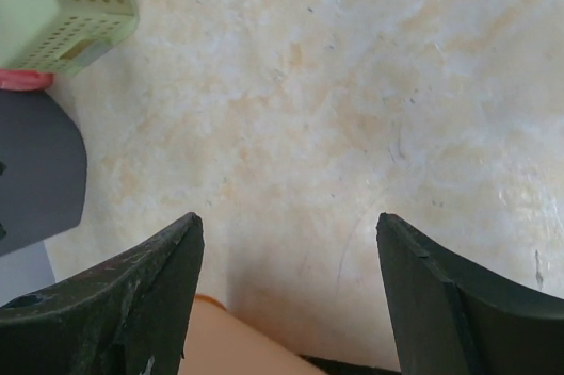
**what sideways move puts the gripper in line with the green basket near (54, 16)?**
left by 9.5 in

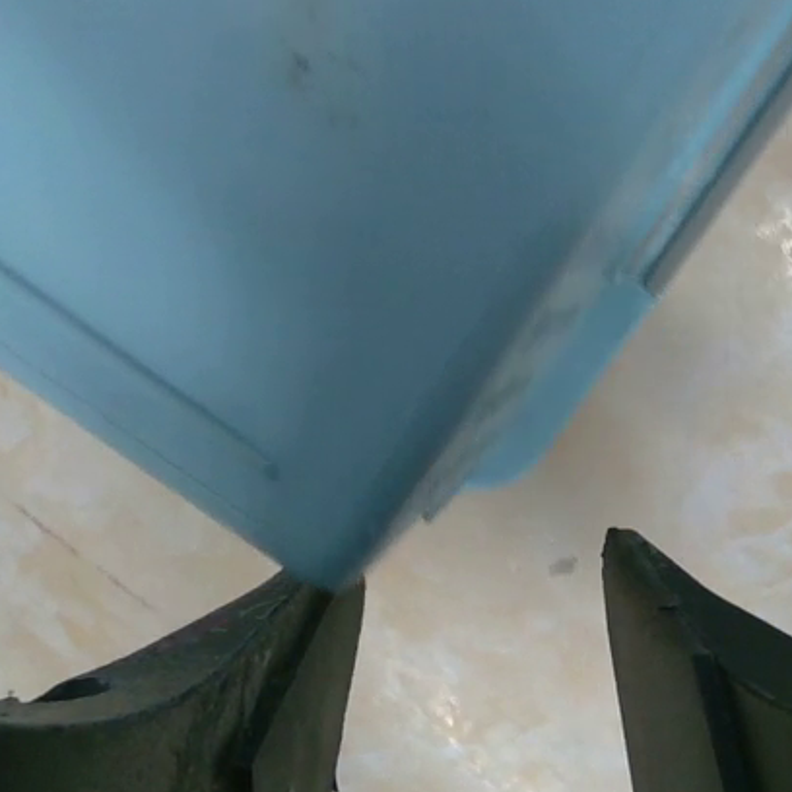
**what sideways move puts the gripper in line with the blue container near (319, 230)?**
left by 0.7 in

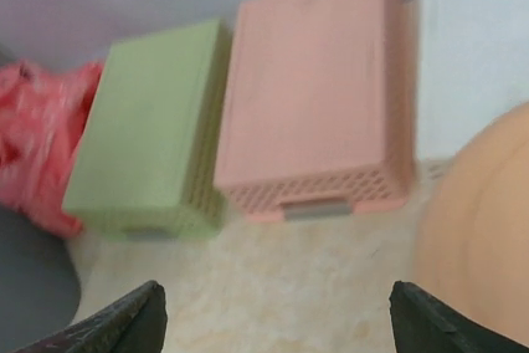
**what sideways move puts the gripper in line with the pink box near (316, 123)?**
right by 1.1 in

